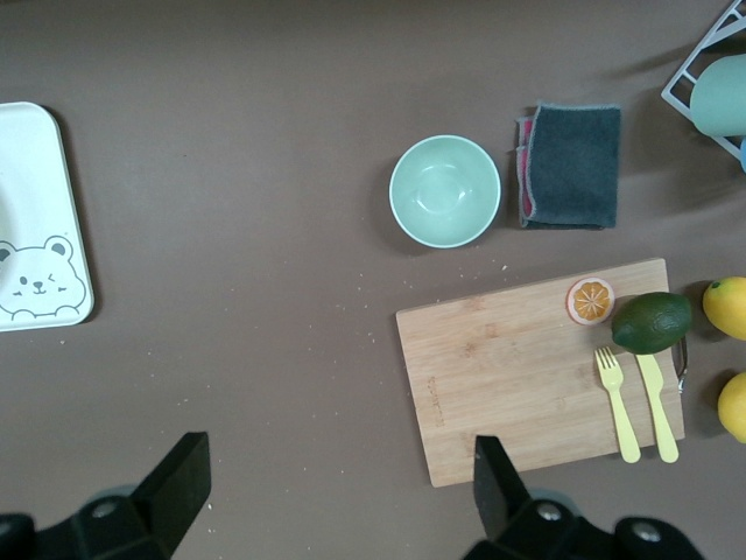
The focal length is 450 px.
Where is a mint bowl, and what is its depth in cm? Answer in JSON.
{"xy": [444, 189], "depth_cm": 52.3}
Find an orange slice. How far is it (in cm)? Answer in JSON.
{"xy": [591, 294], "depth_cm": 53.5}
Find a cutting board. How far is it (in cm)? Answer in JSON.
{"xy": [501, 364], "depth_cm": 55.4}
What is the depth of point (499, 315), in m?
0.545
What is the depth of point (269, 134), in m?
0.531
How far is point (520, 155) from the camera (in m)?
0.517
